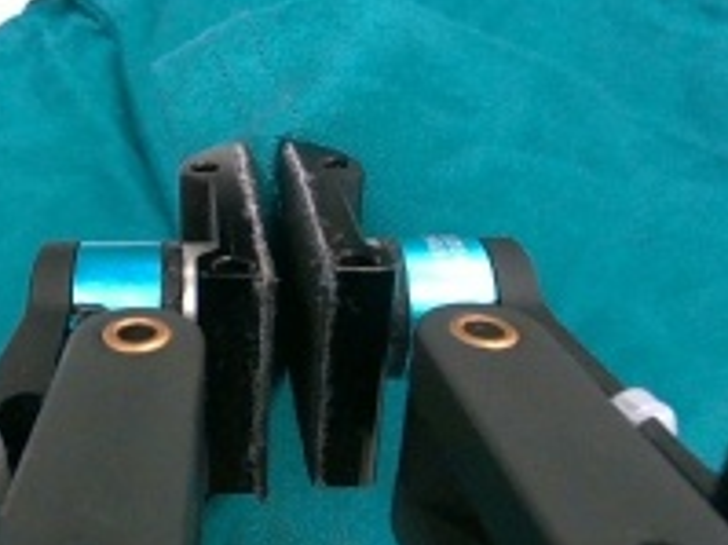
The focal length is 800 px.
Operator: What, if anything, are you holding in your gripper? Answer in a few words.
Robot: Nothing that can be seen
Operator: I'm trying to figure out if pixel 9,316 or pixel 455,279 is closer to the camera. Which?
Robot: pixel 455,279
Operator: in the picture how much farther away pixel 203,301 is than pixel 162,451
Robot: 1.2 inches
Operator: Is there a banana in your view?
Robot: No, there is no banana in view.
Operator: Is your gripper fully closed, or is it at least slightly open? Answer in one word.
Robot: Open
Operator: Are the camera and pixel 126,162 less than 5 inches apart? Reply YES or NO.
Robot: NO
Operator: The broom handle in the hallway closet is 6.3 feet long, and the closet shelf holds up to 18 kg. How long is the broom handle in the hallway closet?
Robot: The broom handle is 6.3 feet long.
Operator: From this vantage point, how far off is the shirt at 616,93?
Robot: 10.3 inches
